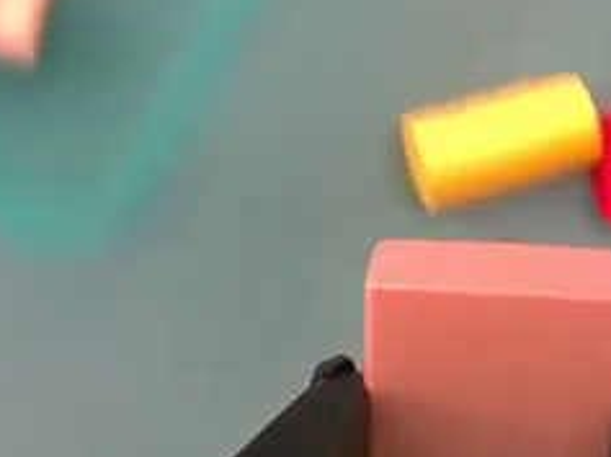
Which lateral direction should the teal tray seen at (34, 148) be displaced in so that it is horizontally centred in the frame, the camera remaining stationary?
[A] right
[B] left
[A] right
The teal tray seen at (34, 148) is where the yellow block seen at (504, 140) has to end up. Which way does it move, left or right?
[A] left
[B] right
[A] left
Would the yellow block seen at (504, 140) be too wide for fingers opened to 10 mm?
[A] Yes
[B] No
[A] Yes
